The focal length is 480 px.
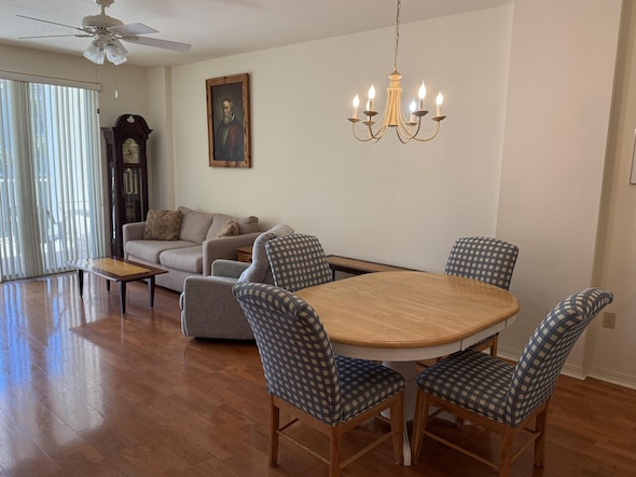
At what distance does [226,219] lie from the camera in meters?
5.40

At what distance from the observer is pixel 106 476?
2.18m

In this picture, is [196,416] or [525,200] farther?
[525,200]

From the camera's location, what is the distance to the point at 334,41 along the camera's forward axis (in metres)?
4.34

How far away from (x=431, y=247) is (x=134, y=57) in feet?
13.4

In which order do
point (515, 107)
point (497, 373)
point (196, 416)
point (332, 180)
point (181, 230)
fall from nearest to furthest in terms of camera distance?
point (497, 373) → point (196, 416) → point (515, 107) → point (332, 180) → point (181, 230)

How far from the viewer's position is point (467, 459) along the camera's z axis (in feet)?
7.64

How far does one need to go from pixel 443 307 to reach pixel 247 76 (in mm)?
3719

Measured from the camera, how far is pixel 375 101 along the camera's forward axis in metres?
4.10

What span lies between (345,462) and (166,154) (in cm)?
517

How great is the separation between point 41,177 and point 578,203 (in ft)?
17.9

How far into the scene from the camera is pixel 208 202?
5.95m

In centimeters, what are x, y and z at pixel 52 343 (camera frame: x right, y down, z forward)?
(-203, 80, 369)

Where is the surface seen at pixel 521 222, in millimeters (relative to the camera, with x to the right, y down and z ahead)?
(1428, -110, 3348)

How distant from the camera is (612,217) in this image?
308cm

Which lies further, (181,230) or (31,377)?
(181,230)

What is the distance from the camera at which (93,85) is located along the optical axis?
5.81m

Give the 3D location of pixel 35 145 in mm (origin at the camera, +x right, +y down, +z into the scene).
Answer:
(-3186, -1051, 5438)

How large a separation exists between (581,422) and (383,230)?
2100 mm

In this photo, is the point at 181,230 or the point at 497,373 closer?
the point at 497,373

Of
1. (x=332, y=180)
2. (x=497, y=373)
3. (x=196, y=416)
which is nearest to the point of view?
(x=497, y=373)

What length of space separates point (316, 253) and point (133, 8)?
2.35m

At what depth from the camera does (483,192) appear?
3.59m
